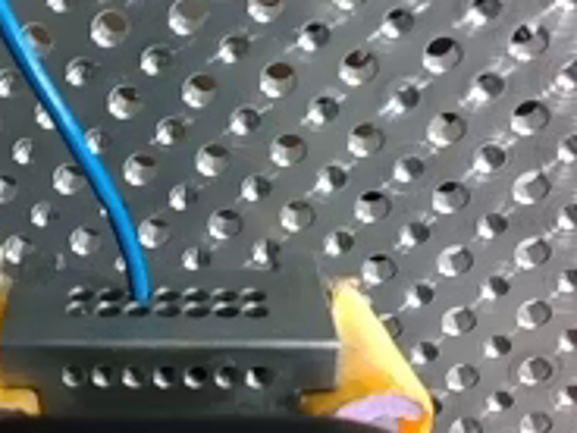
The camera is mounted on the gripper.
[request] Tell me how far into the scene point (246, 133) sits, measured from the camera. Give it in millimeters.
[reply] 249 mm
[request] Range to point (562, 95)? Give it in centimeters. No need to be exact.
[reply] 25 cm
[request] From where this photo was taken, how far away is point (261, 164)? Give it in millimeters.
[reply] 254 mm
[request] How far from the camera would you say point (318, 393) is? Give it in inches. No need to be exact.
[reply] 5 in
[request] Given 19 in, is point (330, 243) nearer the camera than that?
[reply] yes
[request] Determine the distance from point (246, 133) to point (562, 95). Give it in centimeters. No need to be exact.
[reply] 8 cm
